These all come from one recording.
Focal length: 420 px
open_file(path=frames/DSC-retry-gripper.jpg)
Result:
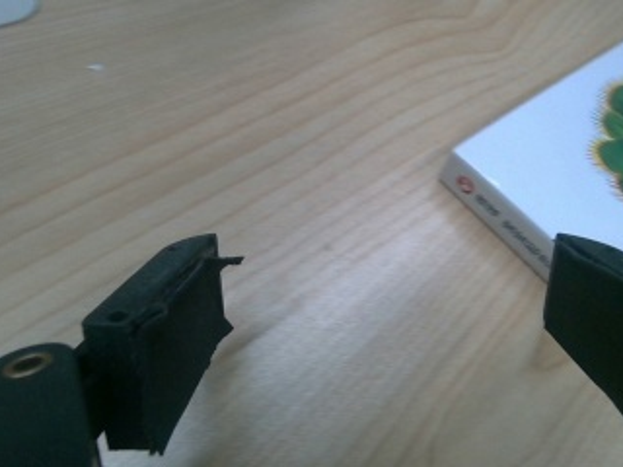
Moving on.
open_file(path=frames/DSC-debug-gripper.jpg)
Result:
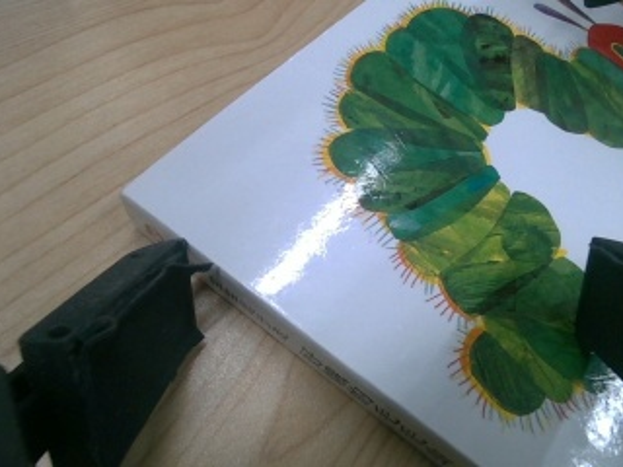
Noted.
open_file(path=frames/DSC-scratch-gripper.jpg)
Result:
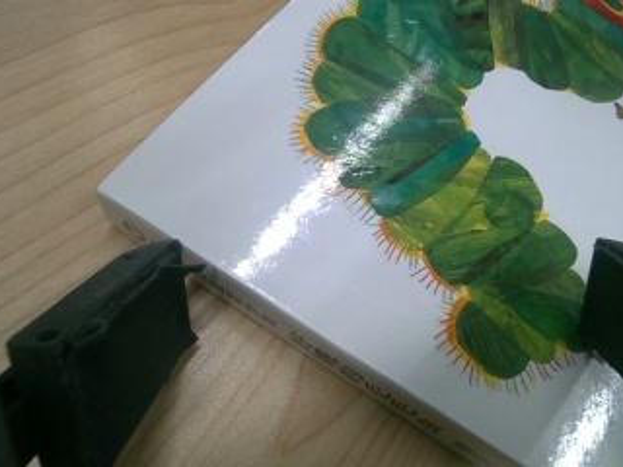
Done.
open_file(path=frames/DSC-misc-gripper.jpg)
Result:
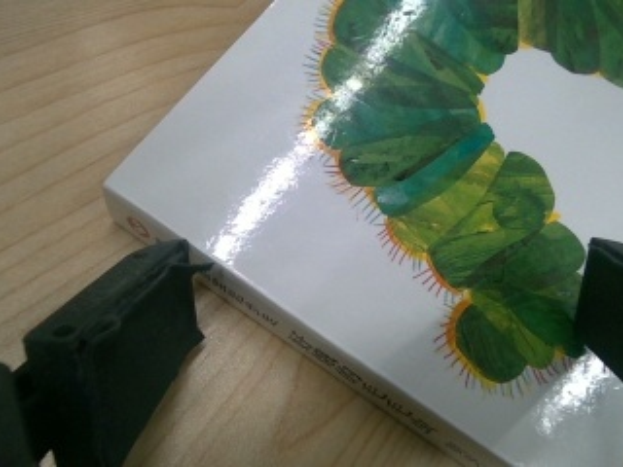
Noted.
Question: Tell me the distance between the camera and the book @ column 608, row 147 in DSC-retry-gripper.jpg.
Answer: 13.6 cm

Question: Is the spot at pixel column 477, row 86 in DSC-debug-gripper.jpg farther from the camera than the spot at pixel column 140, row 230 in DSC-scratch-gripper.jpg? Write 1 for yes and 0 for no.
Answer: 1

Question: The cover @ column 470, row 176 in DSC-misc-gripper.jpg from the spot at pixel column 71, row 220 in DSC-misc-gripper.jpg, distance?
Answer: 9.9 cm

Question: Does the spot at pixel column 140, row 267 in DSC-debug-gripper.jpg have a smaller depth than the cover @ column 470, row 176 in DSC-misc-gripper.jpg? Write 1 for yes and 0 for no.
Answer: 1

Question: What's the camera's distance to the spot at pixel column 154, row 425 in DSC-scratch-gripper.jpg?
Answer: 9.1 cm

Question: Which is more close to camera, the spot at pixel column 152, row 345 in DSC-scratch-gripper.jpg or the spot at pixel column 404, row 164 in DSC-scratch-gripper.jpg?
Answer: The spot at pixel column 152, row 345 in DSC-scratch-gripper.jpg

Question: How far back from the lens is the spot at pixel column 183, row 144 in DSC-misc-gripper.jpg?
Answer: 9.5 cm

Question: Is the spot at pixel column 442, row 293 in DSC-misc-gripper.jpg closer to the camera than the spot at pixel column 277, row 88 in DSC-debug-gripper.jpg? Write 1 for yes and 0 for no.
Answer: 1

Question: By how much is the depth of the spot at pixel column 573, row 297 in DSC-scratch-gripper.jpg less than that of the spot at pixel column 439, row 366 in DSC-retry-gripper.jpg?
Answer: 2.5 cm

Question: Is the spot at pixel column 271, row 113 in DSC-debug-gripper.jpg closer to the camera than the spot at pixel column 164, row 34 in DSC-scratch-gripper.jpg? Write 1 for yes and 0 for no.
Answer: 1

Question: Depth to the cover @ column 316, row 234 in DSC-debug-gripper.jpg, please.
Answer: 9.0 cm

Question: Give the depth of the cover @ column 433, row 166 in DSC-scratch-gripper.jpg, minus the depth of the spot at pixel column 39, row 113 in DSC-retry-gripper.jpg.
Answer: -5.1 cm

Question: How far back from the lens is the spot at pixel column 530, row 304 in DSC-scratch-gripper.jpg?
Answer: 8.9 cm

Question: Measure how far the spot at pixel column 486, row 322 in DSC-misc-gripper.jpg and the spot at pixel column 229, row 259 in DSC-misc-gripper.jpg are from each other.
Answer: 5.6 cm

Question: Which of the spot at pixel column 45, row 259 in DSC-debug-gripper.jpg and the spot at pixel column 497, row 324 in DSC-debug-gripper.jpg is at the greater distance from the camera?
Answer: The spot at pixel column 45, row 259 in DSC-debug-gripper.jpg

